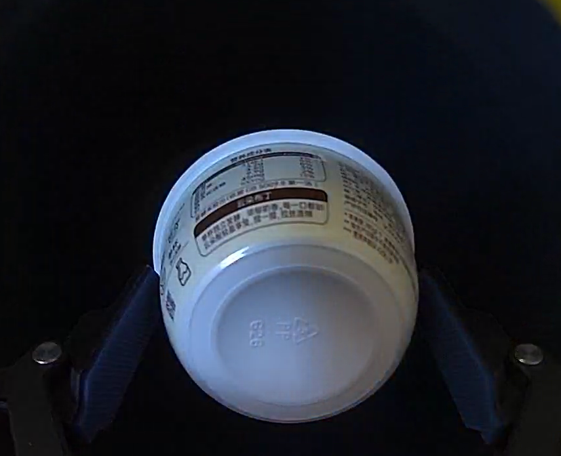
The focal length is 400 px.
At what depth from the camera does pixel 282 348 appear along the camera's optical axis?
9.4 centimetres

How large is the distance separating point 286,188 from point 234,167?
1.8 centimetres

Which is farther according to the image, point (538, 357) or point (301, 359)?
point (301, 359)

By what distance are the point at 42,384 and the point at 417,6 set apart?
0.125 meters

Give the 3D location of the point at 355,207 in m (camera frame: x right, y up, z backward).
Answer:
(0.018, 0.005, -0.094)

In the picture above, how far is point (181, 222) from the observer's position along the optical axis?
0.102 meters

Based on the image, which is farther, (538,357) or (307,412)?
(307,412)

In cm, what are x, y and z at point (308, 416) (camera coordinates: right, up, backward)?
(0.7, -5.1, -10.0)

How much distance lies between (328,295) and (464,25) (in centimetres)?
7.6

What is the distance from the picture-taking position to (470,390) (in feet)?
0.260

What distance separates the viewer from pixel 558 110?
84 mm

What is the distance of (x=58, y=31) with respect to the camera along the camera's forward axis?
0.291ft

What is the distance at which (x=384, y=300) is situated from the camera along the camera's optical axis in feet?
0.300

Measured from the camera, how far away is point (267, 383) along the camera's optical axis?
0.097 metres

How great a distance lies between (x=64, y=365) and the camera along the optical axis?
0.076 metres

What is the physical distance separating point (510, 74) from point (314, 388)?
9.7cm

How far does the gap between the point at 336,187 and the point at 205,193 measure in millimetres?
33

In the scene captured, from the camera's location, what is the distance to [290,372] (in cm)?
9.6

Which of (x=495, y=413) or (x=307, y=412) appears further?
(x=307, y=412)

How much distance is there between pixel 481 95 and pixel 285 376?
95 mm

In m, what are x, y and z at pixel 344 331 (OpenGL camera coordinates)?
(0.015, -0.025, -0.093)
